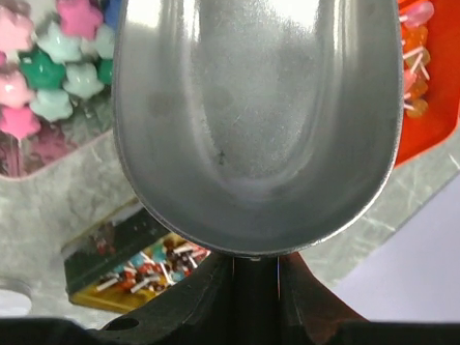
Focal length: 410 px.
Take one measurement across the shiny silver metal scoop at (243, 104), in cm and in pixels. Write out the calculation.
Real size ≈ 8.1 cm
Endpoints: (115, 104), (401, 104)
Size in pixels = 401 - 115 = 286 px
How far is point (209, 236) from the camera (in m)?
0.118
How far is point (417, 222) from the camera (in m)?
0.701
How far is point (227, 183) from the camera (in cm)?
13.4
